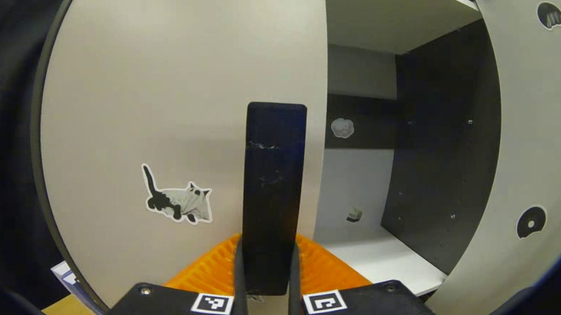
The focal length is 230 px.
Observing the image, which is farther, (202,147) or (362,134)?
(362,134)

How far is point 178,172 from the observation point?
0.152 meters

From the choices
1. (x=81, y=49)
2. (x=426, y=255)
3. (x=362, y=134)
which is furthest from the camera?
(x=362, y=134)

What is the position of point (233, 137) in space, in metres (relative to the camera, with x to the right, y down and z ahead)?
(-0.032, -0.015, 0.150)

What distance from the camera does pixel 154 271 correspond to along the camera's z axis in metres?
0.167

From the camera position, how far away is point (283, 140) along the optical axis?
0.113 metres

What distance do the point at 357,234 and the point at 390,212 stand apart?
0.090 m

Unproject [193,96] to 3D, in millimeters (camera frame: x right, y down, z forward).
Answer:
(-60, -46, 143)

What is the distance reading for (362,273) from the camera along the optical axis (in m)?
0.319

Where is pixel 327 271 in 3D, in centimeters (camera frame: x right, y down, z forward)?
(2.3, 6.2, 9.5)

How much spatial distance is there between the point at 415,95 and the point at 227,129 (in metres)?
0.384

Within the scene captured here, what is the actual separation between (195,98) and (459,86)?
13.83 inches

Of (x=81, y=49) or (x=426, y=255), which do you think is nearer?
(x=81, y=49)

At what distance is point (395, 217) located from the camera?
43.9 cm

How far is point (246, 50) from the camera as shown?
14.0 cm

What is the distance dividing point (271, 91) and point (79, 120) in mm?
167

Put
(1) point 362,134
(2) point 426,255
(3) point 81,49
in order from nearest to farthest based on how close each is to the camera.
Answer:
(3) point 81,49, (2) point 426,255, (1) point 362,134

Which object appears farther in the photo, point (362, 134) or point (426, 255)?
point (362, 134)

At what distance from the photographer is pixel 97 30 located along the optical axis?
12.3 cm

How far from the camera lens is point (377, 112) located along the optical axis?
44.3cm

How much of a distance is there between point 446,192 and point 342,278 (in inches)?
12.29

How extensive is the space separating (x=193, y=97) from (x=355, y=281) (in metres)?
0.154

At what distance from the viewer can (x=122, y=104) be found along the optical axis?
139 mm
